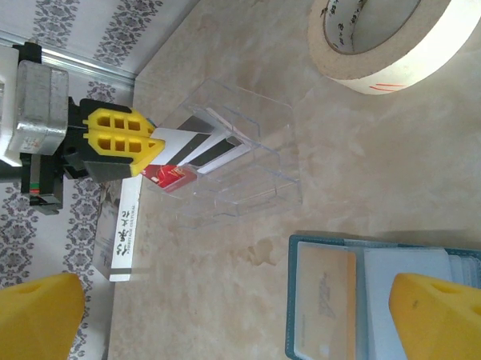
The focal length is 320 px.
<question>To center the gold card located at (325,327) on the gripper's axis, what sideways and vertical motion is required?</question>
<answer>Right by 6.8 cm / down by 13.8 cm.</answer>
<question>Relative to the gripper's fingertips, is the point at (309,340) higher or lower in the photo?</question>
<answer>Lower.</answer>
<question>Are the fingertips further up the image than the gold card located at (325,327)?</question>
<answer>Yes.</answer>
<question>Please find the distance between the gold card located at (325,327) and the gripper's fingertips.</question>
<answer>18.0 cm.</answer>
